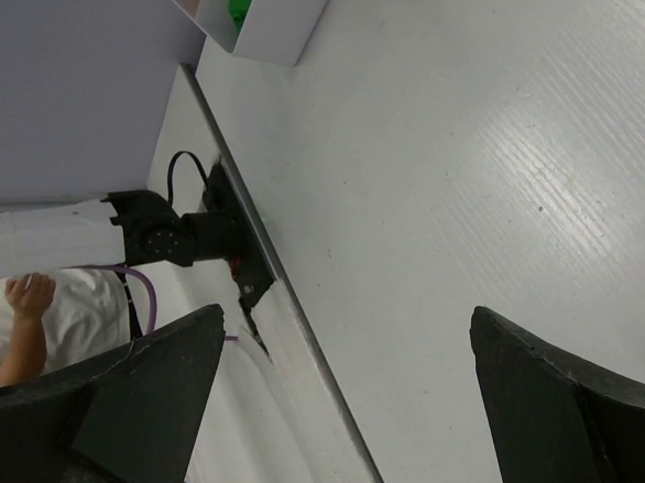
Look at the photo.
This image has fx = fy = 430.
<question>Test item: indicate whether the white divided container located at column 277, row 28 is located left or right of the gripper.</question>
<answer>left</answer>
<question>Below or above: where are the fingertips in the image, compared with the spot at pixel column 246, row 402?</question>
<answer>above</answer>
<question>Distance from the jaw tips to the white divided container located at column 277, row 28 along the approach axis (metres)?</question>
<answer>about 0.342 m</answer>
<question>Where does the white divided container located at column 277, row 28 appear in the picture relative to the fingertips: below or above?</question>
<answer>above</answer>
